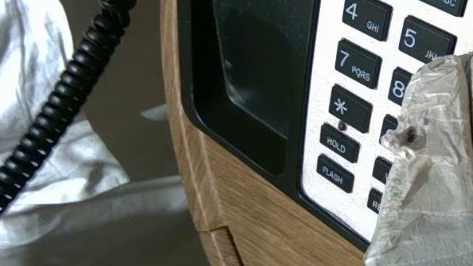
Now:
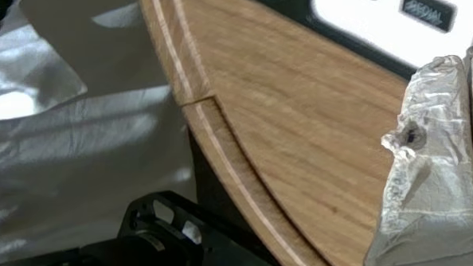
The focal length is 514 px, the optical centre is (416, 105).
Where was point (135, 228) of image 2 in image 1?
out of view
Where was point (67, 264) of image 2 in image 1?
out of view
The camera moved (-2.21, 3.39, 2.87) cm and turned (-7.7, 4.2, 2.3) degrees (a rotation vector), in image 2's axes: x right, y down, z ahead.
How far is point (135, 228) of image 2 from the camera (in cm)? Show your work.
Same point in image 1: out of view, so can't triangulate
Estimated depth ≈ 53.4 cm
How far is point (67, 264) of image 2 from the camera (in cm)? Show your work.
Same point in image 1: out of view, so can't triangulate
Estimated depth ≈ 42.6 cm
